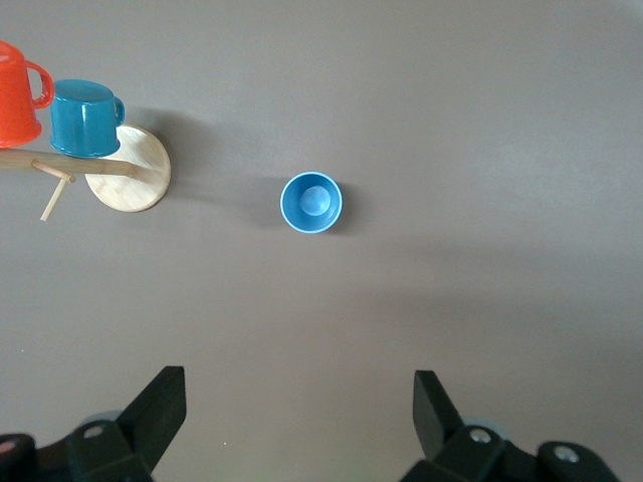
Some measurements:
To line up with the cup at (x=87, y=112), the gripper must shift left.
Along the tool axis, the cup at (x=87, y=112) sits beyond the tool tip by 290 millimetres.
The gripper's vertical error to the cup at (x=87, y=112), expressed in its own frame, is 188 millimetres up.
